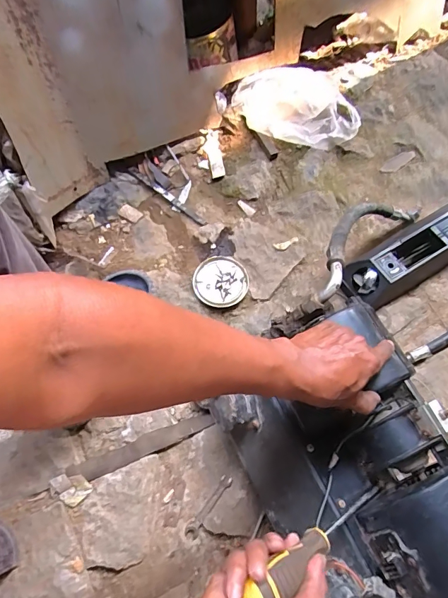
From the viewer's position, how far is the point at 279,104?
0.901m

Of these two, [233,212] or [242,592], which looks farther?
[233,212]

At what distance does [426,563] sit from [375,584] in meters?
0.058

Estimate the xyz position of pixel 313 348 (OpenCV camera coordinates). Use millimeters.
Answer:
(89, 49, 412)

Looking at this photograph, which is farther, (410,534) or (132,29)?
(132,29)

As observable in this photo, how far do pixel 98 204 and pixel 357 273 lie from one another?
544mm

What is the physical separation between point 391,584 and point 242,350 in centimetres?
32.2

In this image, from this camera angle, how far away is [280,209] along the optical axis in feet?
2.851

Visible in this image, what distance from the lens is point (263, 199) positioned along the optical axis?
0.877 metres

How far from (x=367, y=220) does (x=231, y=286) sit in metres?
0.324

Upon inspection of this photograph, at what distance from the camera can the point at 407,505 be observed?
16.96 inches

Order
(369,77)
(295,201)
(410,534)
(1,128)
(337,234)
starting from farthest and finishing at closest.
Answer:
(369,77) → (295,201) → (1,128) → (337,234) → (410,534)

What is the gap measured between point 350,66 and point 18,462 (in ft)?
3.694

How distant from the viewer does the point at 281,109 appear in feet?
2.966

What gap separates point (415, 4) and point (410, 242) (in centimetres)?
68.4

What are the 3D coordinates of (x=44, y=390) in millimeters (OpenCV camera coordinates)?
(-98, 50, 224)

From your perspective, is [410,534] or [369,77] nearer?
[410,534]

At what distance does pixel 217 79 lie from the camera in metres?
0.887

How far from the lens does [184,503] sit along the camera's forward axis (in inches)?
25.81

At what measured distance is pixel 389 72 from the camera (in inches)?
39.87

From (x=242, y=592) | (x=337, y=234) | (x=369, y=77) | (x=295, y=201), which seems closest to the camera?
(x=242, y=592)

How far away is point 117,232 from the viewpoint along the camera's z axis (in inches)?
33.74

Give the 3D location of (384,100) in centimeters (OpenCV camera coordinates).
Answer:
(37.6, -46.8, 97.1)
